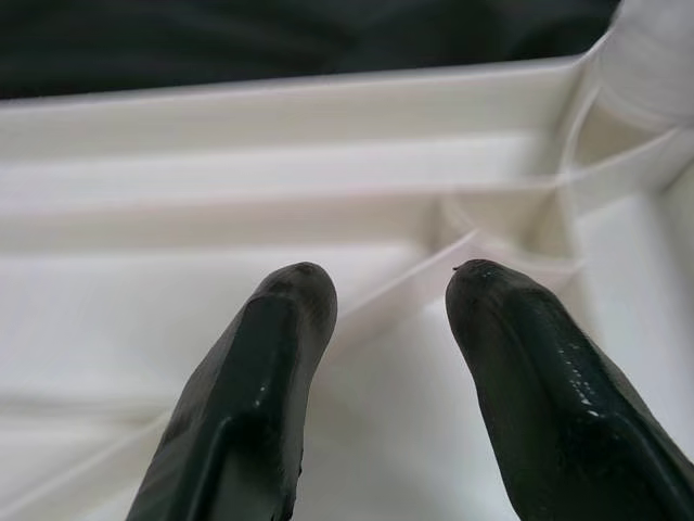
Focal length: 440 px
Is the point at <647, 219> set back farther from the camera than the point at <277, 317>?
Yes
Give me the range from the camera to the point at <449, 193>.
15.5 cm
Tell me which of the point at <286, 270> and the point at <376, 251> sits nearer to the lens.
The point at <286, 270>
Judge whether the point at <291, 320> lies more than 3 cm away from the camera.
Yes
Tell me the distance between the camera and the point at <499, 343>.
7.2 cm
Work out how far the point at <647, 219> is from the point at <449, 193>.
6.7 cm
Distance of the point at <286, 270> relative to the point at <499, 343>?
4.4 cm
